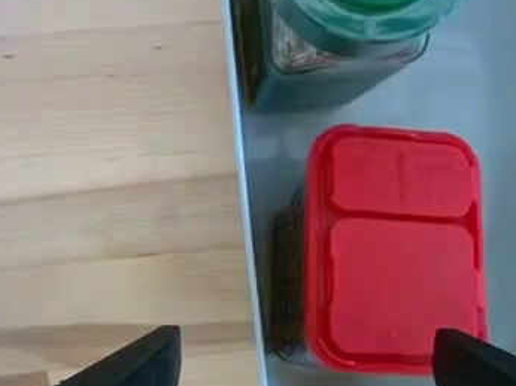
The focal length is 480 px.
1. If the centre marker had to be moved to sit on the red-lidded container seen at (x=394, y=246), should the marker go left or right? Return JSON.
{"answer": "right"}
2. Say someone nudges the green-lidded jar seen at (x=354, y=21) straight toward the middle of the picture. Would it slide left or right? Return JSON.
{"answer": "left"}
